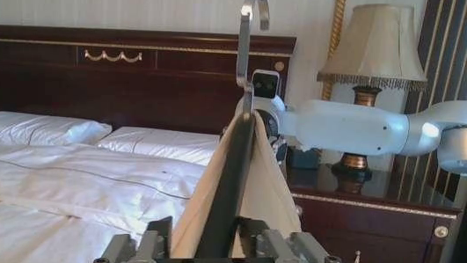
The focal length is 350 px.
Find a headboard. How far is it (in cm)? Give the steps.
Position in the image: (169, 80)
Edge pixels: (100, 120), (104, 29)
Size in pixels = √((104 − 100)² + (120 − 29)²) = 91 px
Actual size ≈ 52.0 cm
Depth = focal length × actual size ÷ size in pixels = 350 × 52.0 ÷ 91 = 200.0 cm
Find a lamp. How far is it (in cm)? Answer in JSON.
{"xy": [375, 54], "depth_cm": 138.2}
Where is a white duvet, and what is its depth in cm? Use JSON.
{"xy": [8, 223], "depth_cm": 87.8}
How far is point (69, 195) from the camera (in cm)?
98.5
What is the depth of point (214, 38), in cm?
181.0
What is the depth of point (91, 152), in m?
1.341
